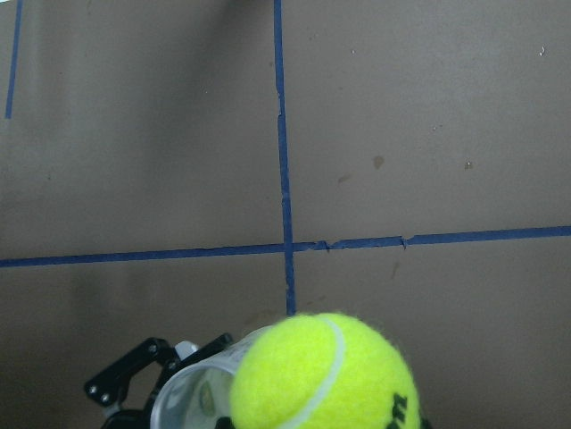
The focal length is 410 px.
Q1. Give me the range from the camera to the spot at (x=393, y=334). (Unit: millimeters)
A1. 429 millimeters

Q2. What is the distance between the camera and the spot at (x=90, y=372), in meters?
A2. 0.49 meters

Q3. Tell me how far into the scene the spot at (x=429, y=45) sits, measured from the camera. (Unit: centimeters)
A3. 48 centimeters

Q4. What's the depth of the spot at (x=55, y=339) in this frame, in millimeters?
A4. 505 millimeters

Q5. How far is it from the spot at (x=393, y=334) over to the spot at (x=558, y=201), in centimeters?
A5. 22 centimeters

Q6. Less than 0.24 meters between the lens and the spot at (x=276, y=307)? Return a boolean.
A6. false

